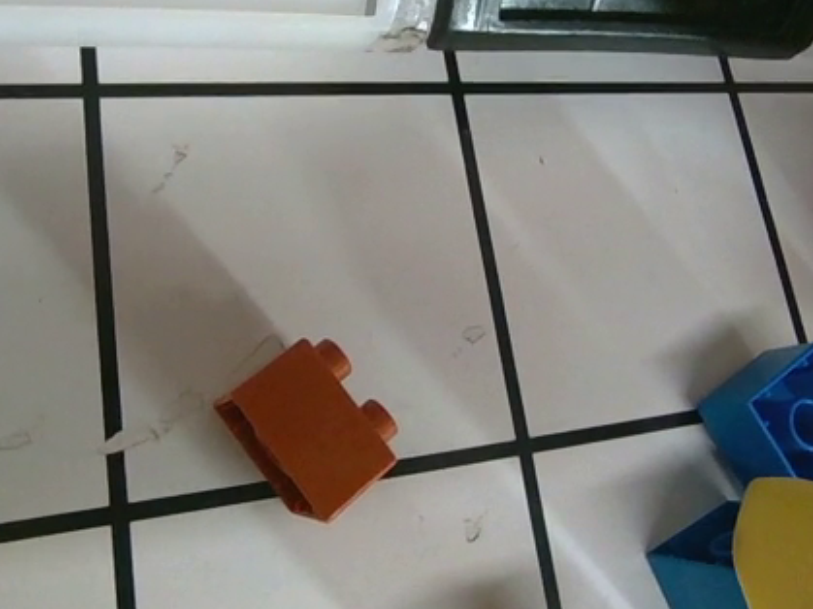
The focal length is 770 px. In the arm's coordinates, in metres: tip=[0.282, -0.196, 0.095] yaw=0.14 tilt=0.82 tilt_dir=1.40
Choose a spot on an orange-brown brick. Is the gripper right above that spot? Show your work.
Orange-brown brick: pixel (307, 433)
Where the gripper would land: (234, 500)
Error right in the image ≈ 0.009 m
Error up in the image ≈ 0.013 m
Image right, in the arm's axes = (cos(yaw), sin(yaw)) = (cos(0.14), sin(0.14)) = (0.990, 0.140)
Image up, in the arm's axes = (-sin(yaw), cos(yaw)) = (-0.140, 0.990)
Move = error right · image right + error up · image up = 0.009 · (0.990, 0.140) + 0.013 · (-0.140, 0.990) = (0.007, 0.014) m
Goal = tip + move = (0.282, -0.196) + (0.007, 0.014) = (0.289, -0.182) m
Distance to move = √(0.007² + 0.014²) = 0.016 m
Lined up (within 0.02 m)? 0.016 < 0.02, so yes
